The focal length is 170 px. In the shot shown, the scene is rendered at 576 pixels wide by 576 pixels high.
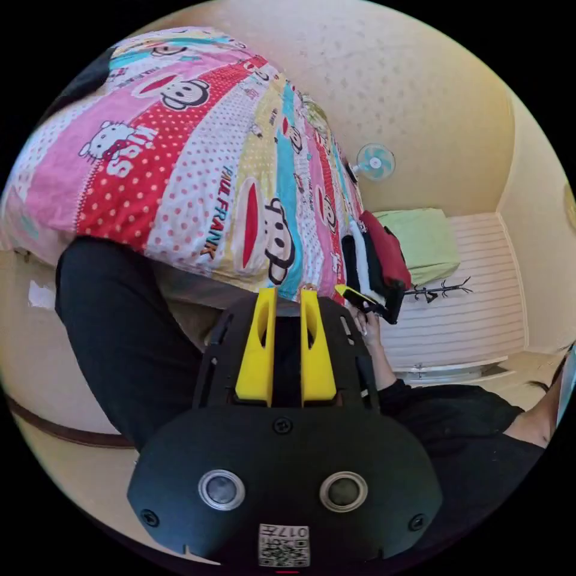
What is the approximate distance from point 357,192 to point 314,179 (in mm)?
950

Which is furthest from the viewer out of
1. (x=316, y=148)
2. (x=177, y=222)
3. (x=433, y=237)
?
(x=433, y=237)

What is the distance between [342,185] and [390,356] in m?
1.906

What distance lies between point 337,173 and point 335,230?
0.526m

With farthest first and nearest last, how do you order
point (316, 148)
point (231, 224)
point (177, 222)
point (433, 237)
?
point (433, 237), point (316, 148), point (231, 224), point (177, 222)

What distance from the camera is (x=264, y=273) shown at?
290 mm

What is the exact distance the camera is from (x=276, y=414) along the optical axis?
0.049 metres

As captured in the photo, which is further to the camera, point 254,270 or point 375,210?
point 375,210

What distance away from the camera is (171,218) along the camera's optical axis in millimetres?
157

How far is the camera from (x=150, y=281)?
0.175m

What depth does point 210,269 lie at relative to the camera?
225mm

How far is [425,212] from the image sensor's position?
1533 millimetres

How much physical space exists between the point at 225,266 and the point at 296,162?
430 millimetres

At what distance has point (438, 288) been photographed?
4.898 feet

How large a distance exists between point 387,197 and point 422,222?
0.515 m

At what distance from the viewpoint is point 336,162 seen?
89.8 cm

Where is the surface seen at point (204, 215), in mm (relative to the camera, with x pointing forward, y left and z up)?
(190, 111, 102)

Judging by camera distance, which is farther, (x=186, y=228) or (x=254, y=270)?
(x=254, y=270)

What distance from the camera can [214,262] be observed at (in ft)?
0.724

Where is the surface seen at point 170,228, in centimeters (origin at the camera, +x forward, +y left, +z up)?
(15.9, 14.0, 7.6)

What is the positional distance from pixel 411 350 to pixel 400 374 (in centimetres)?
57.7

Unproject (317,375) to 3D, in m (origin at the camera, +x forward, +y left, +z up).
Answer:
(0.068, -0.012, -0.035)

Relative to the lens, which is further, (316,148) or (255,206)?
(316,148)
